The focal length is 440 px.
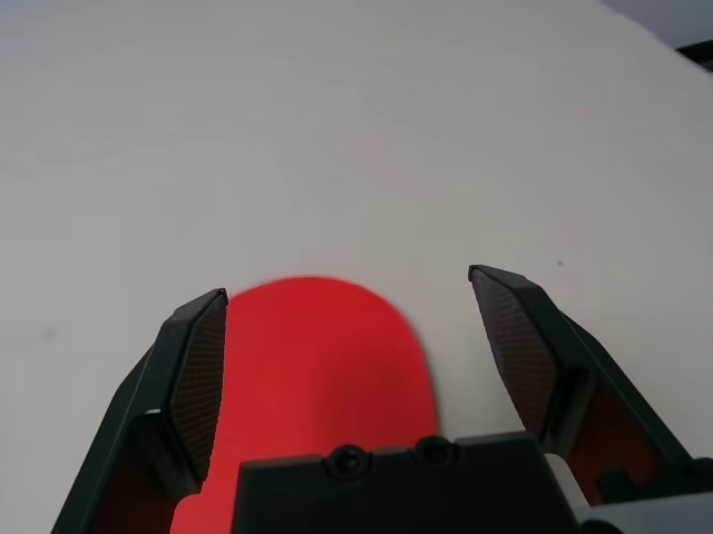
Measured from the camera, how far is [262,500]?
0.196 feet

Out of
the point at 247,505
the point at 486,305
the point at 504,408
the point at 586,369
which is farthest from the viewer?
the point at 504,408

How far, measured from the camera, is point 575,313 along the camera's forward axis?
240 millimetres

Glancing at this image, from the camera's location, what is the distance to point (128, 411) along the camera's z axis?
8.0cm

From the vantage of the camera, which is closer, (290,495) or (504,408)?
(290,495)

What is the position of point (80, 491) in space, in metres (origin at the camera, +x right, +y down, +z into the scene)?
(-0.042, 0.035, 0.067)

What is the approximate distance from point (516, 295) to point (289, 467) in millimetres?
67

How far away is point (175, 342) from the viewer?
0.317 feet

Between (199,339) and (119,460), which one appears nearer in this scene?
(119,460)

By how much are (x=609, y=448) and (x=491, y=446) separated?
1.18 inches

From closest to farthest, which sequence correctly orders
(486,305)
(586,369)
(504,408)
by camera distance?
(586,369) < (486,305) < (504,408)

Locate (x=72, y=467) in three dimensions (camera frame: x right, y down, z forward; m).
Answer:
(-0.141, 0.102, 0.221)

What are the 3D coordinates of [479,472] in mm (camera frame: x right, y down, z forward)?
(18, 29, 62)

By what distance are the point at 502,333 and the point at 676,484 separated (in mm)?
51

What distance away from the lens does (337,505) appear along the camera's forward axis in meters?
0.059

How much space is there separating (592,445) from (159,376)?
8.6cm

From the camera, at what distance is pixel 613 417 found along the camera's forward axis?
0.252 feet

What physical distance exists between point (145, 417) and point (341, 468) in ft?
0.126

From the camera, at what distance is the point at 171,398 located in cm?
8.3

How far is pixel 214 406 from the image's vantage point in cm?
10.8

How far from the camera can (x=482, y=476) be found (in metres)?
0.061

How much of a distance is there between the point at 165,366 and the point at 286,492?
43 millimetres
